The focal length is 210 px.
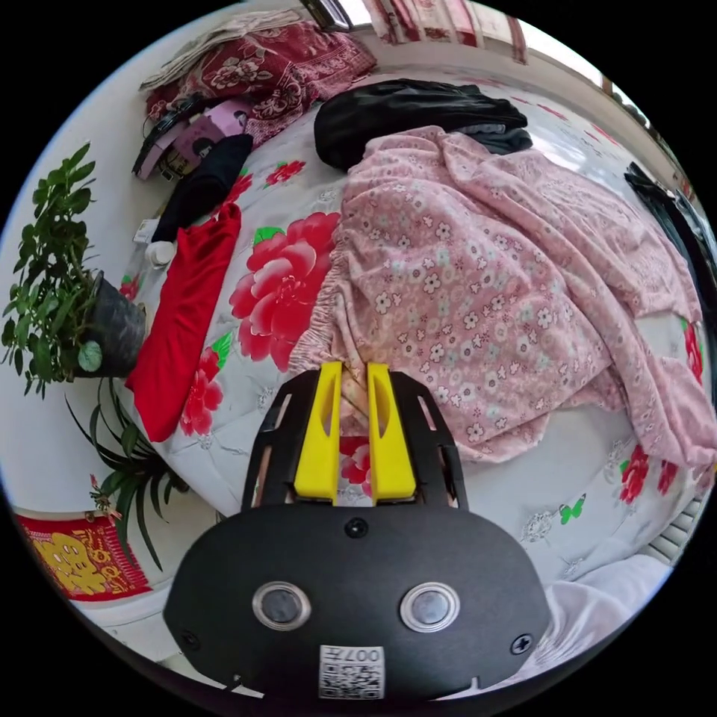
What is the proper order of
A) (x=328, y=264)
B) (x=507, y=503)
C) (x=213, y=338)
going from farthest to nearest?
(x=213, y=338) → (x=328, y=264) → (x=507, y=503)

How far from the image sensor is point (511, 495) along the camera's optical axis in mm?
122

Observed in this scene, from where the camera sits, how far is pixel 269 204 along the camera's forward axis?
0.246 m

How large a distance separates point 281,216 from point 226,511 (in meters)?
0.384

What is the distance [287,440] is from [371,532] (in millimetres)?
46

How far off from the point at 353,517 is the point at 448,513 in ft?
0.089

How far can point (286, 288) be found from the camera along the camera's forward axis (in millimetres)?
206

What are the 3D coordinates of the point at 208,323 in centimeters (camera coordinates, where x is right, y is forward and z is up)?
(-20.0, 23.1, 5.3)

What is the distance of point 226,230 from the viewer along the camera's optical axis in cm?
21.6

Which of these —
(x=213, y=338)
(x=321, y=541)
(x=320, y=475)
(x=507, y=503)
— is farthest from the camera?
(x=213, y=338)

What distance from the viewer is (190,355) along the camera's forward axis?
0.223 metres

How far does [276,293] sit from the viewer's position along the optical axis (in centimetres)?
20.8

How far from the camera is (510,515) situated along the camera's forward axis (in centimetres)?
11.6

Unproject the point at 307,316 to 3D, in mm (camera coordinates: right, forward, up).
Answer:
(-50, 193, 46)

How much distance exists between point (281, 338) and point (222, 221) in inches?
8.07

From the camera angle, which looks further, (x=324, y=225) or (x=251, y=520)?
(x=324, y=225)

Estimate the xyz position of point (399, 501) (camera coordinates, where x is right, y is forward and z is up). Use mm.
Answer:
(13, 61, -46)

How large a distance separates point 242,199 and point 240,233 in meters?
0.108

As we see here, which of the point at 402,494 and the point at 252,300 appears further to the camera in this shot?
the point at 252,300

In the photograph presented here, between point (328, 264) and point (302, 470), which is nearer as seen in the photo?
point (302, 470)

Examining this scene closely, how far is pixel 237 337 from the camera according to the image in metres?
0.215

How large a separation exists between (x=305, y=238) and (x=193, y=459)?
0.310 metres

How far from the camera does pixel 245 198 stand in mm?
271
